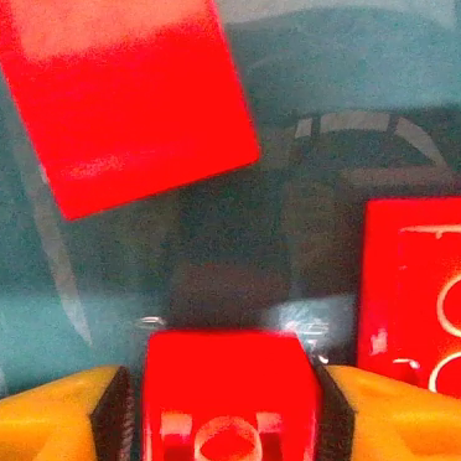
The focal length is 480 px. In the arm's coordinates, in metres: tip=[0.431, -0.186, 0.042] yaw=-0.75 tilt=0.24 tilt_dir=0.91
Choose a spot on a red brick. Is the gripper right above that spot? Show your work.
Red brick: at (231, 412)
Spot straight below the gripper: (222, 388)
Error right in the image ~ 0.001 m
Error up in the image ~ 0.001 m
Image right, in the arm's axes = (cos(yaw), sin(yaw)) = (cos(-0.75), sin(-0.75)) = (0.732, -0.682)
Image up, in the arm's axes = (-sin(yaw), cos(yaw)) = (0.682, 0.732)
Move = error right * image right + error up * image up = 0.001 * (0.732, -0.682) + 0.001 * (0.682, 0.732) = (0.001, 0.000) m
Target = tip + move = (0.431, -0.186) + (0.001, 0.000) = (0.432, -0.186) m
Length of the move = sqrt(0.001**2 + 0.000**2) = 0.001 m
Lined up (within 0.02 m)? 0.001 < 0.02, so yes
